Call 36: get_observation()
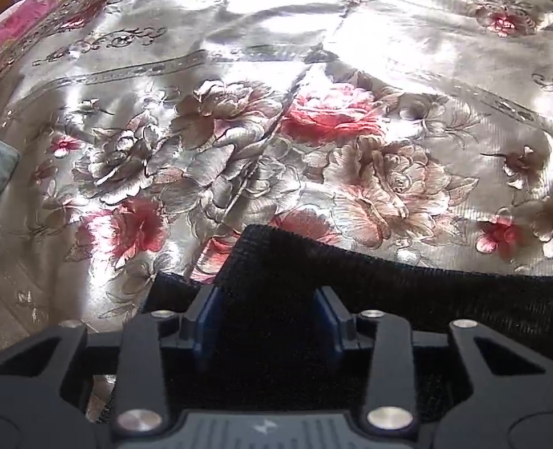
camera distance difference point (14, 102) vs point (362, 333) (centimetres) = 36.9
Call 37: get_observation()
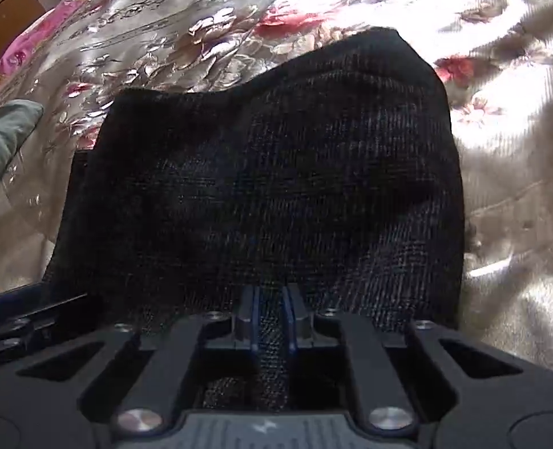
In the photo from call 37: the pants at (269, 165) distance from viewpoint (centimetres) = 20.0
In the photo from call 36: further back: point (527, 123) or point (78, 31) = point (78, 31)
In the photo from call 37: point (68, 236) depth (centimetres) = 21.4
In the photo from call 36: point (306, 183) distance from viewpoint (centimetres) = 32.9
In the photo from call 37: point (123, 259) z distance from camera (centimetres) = 20.5
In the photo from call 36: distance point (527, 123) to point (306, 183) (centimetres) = 21.1
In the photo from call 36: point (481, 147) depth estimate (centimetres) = 32.0
